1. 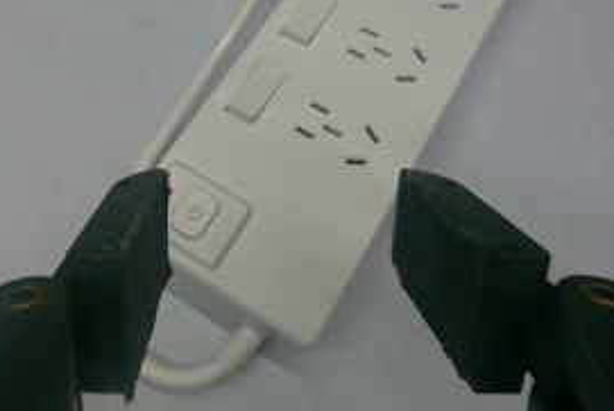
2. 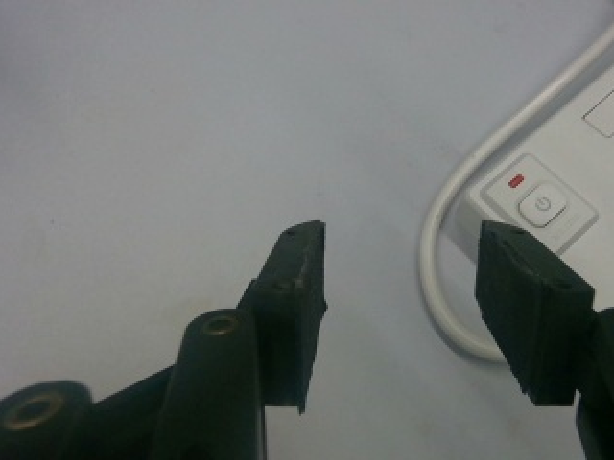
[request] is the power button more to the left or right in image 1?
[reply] left
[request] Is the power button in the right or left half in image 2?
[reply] right
